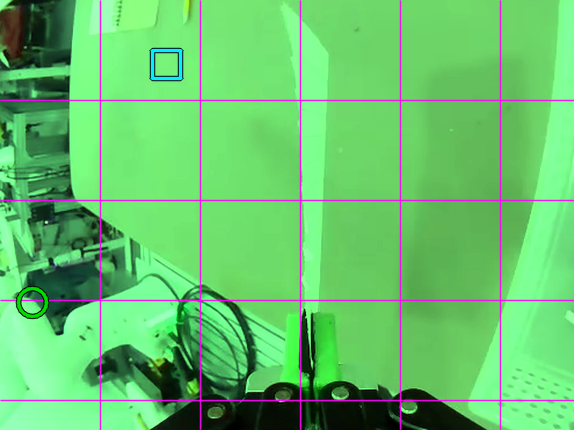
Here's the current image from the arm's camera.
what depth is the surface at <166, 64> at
56.3 centimetres.
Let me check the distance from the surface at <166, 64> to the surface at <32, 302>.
60.4 centimetres.
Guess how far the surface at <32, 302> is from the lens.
79.5 centimetres.
